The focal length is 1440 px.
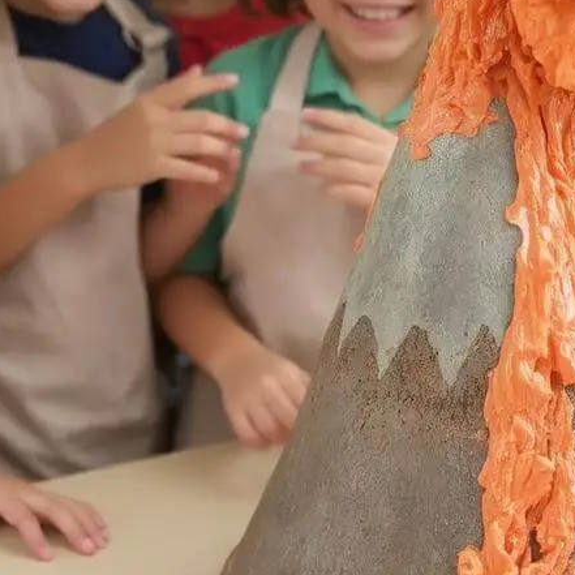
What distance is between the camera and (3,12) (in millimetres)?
1449

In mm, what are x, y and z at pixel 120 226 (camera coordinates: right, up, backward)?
(-170, 63, -1490)

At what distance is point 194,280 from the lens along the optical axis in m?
1.51

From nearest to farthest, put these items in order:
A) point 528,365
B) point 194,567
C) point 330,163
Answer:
point 528,365, point 194,567, point 330,163

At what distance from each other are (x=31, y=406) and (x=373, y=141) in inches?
19.2

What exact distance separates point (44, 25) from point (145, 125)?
24cm

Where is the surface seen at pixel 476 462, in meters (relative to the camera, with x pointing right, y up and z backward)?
(0.11, -0.10, -0.85)

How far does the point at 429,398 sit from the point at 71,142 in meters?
0.67

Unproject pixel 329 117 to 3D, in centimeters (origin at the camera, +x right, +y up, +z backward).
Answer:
(4, 15, -129)

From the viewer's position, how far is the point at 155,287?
154cm

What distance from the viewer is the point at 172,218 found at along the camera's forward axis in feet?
4.86

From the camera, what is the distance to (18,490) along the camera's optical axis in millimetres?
1161

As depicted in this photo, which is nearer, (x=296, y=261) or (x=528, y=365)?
(x=528, y=365)

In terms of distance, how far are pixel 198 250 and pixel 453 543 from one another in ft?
2.30

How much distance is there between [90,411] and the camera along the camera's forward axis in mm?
1554

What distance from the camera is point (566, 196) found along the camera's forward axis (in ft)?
2.81

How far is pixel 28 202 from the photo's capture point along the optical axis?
1400 mm

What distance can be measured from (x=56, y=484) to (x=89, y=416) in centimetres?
32

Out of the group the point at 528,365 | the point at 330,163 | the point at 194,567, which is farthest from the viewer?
the point at 330,163

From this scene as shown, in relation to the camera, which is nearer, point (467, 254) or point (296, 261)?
point (467, 254)

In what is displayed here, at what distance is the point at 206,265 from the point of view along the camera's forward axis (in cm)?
151

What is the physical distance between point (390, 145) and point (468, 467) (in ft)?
1.61

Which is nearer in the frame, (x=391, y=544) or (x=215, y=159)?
(x=391, y=544)
